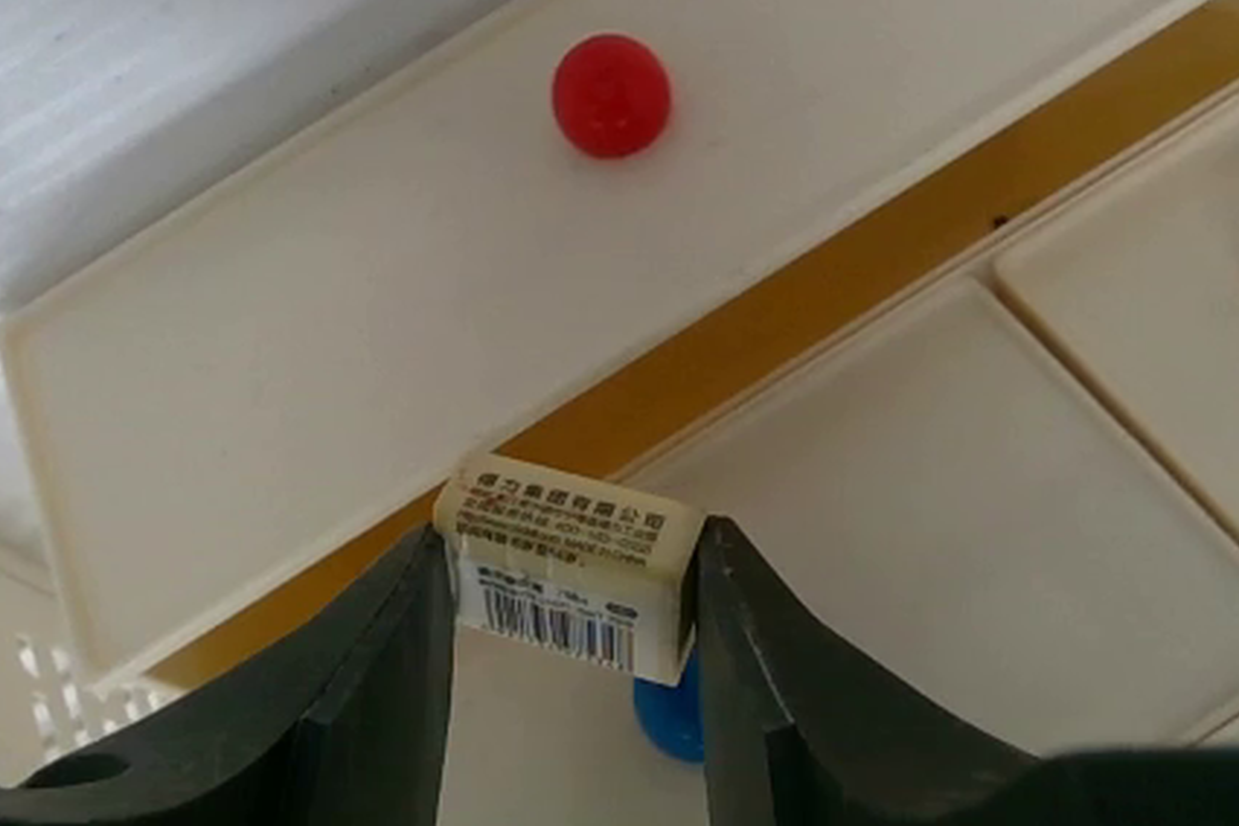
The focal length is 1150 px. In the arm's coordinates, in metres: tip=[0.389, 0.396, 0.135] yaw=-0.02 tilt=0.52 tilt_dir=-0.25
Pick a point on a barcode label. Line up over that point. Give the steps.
Barcode label: pixel (574, 632)
Where the gripper would land: (490, 407)
Gap right in the picture ≈ -0.006 m (as if seen from straight overhead; perspective puts the point's pixel right of the landing spot)
Gap up in the picture ≈ 0.002 m
Picture right, in the arm's axes = (cos(yaw), sin(yaw)) = (cos(-0.02), sin(-0.02)) = (1.000, -0.020)
Picture up, in the arm's axes = (-sin(yaw), cos(yaw)) = (0.020, 1.000)
Move = gap right × picture right + gap up × picture up = -0.006 × (1.000, -0.020) + 0.002 × (0.020, 1.000) = (-0.006, 0.002) m
Goal = tip + move = (0.389, 0.396) + (-0.006, 0.002) = (0.383, 0.398) m
Length of the move = √((-0.006)² + 0.002²) = 0.006 m
Lined up before moving (within 0.02 m)? 0.006 < 0.02, so yes
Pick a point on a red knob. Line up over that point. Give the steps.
Red knob: pixel (615, 103)
Where the gripper would land: (490, 407)
Gap right in the picture ≈ 0.038 m
Gap up in the picture ≈ 0.013 m
Picture right, in the arm's axes = (cos(yaw), sin(yaw)) = (cos(-0.02), sin(-0.02)) = (1.000, -0.020)
Picture up, in the arm's axes = (-sin(yaw), cos(yaw)) = (0.020, 1.000)
Move = gap right × picture right + gap up × picture up = 0.038 × (1.000, -0.020) + 0.013 × (0.020, 1.000) = (0.038, 0.012) m
Goal = tip + move = (0.389, 0.396) + (0.038, 0.012) = (0.427, 0.408) m
Length of the move = √(0.038² + 0.012²) = 0.040 m
Lined up before moving (within 0.02 m)? 0.040 ≥ 0.02, so no
